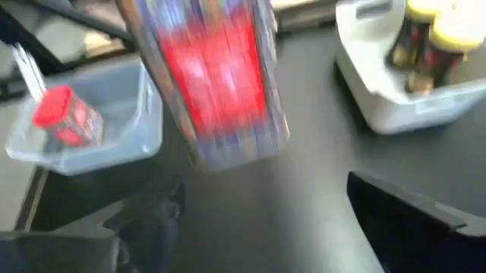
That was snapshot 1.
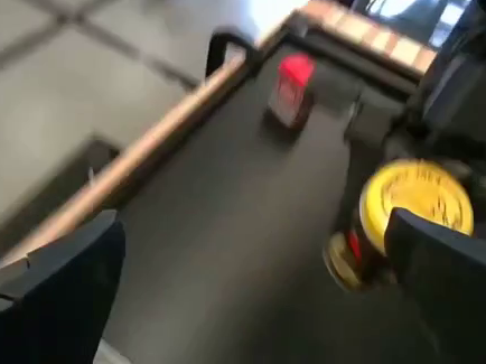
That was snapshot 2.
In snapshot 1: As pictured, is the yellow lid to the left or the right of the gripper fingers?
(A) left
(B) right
(B)
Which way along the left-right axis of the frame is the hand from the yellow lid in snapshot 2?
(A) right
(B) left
(B)
